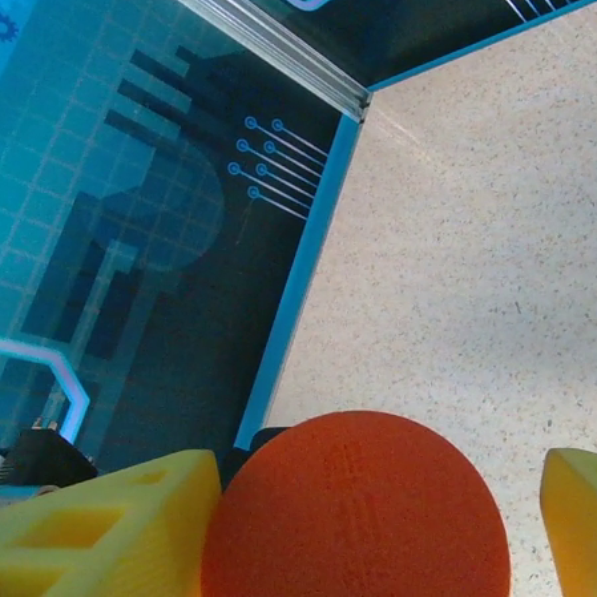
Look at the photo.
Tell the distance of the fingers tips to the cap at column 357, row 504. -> Around 0.8cm.
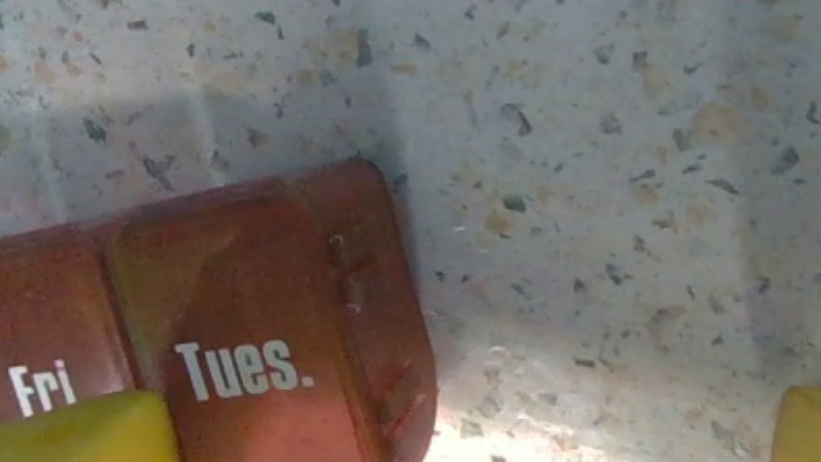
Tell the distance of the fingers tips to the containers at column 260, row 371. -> Around 2.5cm.
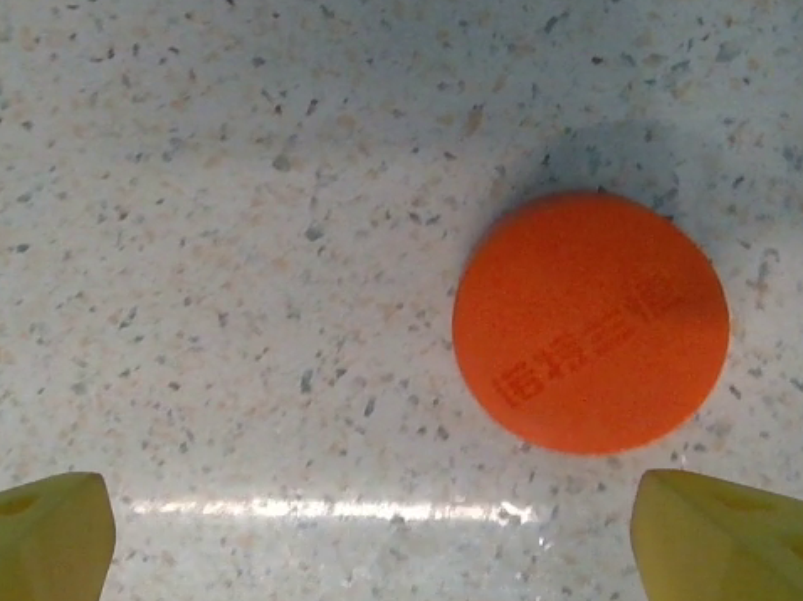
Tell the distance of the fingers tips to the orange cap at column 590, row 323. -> Around 5.7cm.
